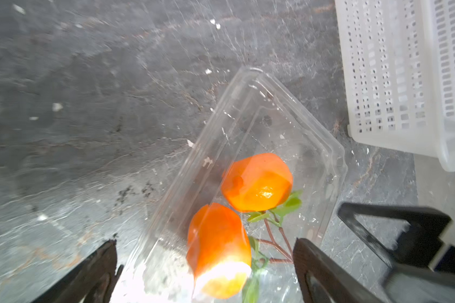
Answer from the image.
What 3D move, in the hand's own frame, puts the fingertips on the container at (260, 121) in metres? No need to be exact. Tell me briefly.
Should be 0.07 m right, 0.02 m up and 0.15 m forward.

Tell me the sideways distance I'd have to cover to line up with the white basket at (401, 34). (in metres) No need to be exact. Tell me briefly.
0.22 m right.

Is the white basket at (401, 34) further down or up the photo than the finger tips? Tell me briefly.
In the photo, the white basket at (401, 34) appears further up.

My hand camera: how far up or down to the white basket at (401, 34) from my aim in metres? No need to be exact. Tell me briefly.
Shift 0.11 m up to line up.

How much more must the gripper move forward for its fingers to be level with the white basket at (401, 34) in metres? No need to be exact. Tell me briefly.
0.18 m or so.

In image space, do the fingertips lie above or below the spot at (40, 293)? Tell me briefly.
The fingertips appear above the spot at (40, 293) in the shot.

